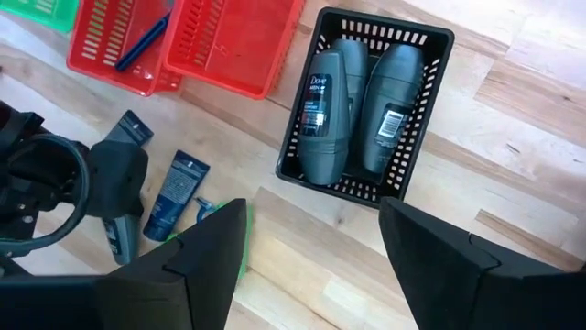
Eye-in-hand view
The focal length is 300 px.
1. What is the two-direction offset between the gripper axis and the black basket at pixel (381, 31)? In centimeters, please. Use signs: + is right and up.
6.8, 7.2
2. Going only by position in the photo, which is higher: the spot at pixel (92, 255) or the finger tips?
the finger tips
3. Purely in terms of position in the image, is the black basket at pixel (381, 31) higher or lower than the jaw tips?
higher
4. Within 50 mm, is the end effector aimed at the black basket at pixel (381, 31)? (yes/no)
no
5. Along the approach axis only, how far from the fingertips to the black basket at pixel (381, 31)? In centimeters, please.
19.0
